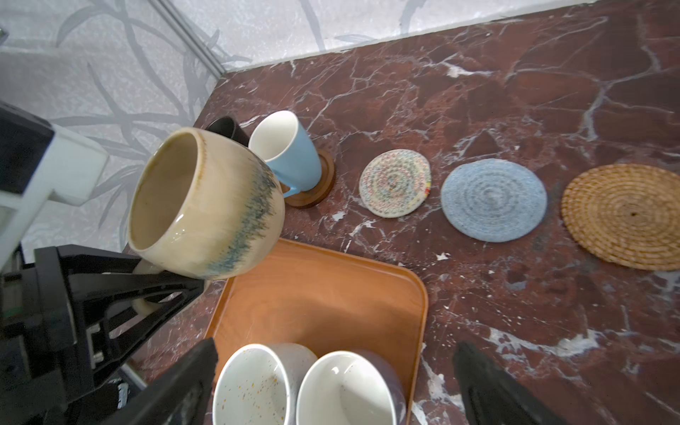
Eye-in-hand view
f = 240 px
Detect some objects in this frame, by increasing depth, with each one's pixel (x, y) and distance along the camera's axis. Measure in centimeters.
- white mug: [358, 387], 26.9 cm
- white mug: [259, 384], 29.0 cm
- multicolored woven coaster: [493, 200], 29.0 cm
- orange tray: [324, 301], 33.1 cm
- multicolored woven coaster: [395, 183], 35.2 cm
- light blue mug: [280, 140], 38.2 cm
- round wooden coaster: [309, 198], 40.3 cm

